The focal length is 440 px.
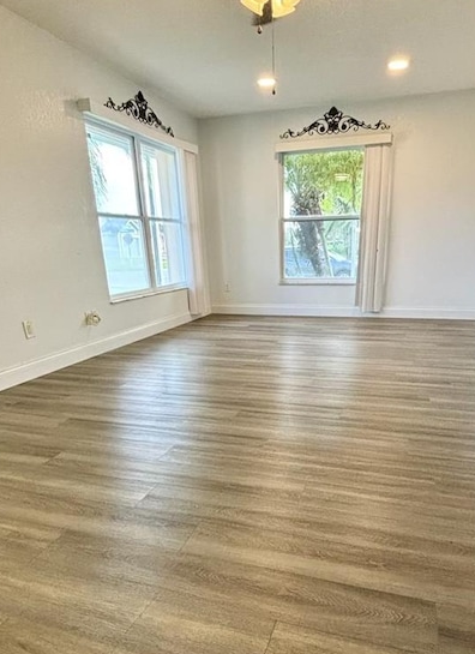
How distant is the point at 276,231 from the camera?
6059 millimetres

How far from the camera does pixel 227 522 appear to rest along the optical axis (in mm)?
1515

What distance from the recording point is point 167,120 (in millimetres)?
5421

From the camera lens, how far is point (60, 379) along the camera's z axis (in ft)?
11.3

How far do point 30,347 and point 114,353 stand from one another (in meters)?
0.90

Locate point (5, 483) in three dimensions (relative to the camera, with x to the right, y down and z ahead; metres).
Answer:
(-1.01, 0.69, 1.85)

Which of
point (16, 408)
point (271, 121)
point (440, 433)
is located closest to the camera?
point (440, 433)

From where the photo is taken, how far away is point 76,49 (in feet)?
13.3

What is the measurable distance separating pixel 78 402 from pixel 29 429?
0.45 meters

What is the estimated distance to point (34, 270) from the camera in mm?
3587

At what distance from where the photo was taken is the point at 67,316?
3.91 meters

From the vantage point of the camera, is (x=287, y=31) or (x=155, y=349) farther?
(x=155, y=349)

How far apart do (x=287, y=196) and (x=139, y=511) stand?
507 cm

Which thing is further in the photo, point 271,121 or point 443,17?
point 271,121

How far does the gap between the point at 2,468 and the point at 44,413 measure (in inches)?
29.1

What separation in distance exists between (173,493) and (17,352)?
2.24 metres

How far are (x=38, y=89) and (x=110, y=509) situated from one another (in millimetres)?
3374

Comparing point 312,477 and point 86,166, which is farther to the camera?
point 86,166

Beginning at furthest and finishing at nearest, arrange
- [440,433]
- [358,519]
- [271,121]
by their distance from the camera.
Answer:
[271,121] → [440,433] → [358,519]

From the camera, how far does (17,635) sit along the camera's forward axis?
1.05 m

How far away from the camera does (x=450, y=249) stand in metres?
5.45

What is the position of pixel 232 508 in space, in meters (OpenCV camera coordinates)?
(-0.02, 0.71, 1.61)

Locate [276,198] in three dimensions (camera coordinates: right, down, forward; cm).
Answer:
(51, -157, 599)
